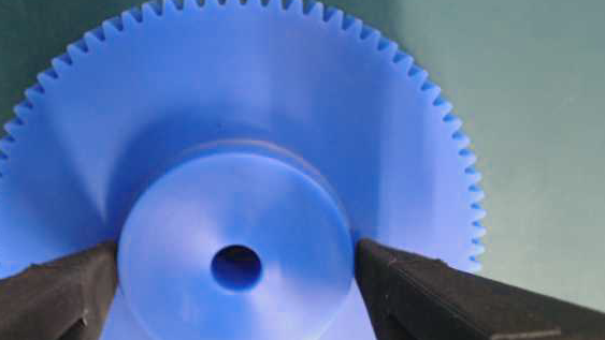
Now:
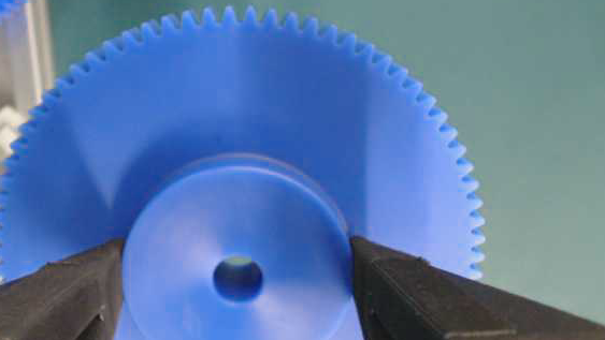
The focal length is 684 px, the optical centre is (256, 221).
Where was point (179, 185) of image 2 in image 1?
moved
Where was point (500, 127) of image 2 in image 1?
out of view
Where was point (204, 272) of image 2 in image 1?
moved
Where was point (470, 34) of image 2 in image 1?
out of view
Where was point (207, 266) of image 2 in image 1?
moved
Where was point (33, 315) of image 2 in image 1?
on the gripper
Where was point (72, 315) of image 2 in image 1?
on the gripper
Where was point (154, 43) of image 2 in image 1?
moved
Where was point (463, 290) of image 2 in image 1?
on the gripper
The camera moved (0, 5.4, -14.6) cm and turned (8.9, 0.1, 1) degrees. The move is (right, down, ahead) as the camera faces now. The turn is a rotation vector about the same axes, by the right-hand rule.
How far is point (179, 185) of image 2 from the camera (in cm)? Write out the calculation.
Same point in image 1: it moved, so can't triangulate
Depth by eye: about 14.6 cm
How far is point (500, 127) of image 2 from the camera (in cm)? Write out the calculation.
Same point in image 1: out of view, so can't triangulate
Depth by eye: about 33.1 cm
